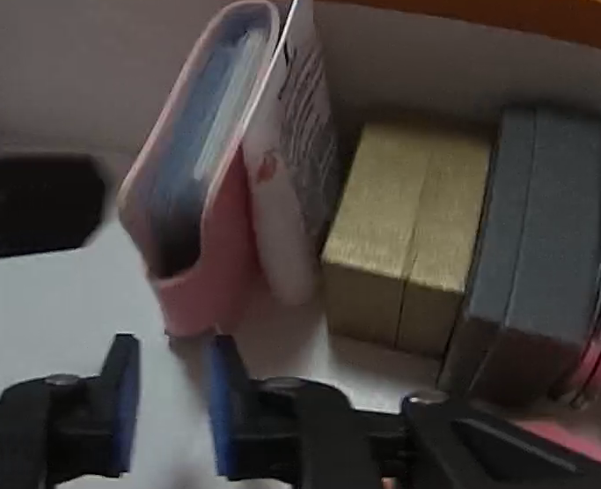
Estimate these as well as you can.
how far is the spot at (253, 189) from the pink case at (194, 166) in real life
[cm] Reply in plain English.
I'd say 2.4 centimetres.
camera to the pink case at (194, 166) distance pls
[cm] Reply in plain English.
Around 15.6 centimetres.
is the spot at (169, 245) closer than 10 centimetres to the camera
Return a boolean.
False
